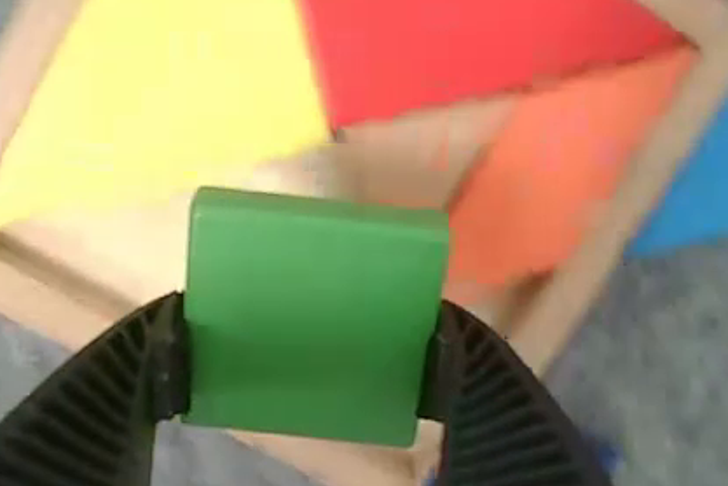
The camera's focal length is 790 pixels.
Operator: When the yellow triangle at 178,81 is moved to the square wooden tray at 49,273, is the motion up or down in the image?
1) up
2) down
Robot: 2
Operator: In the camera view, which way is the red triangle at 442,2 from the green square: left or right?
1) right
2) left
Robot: 1
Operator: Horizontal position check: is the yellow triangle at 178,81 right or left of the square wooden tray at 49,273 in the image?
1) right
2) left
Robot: 1
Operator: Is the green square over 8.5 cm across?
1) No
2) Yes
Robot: 1
